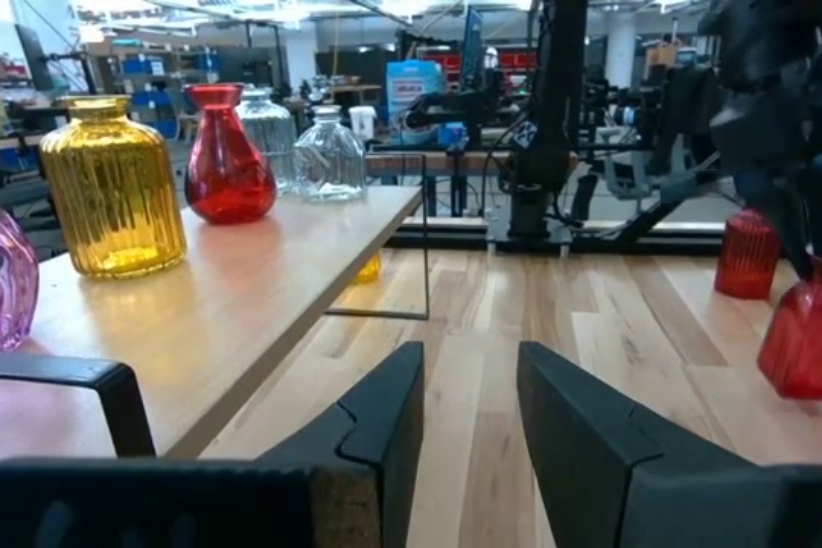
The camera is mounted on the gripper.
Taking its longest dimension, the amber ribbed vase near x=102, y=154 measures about 4 inches.
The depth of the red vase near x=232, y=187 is 14 inches.
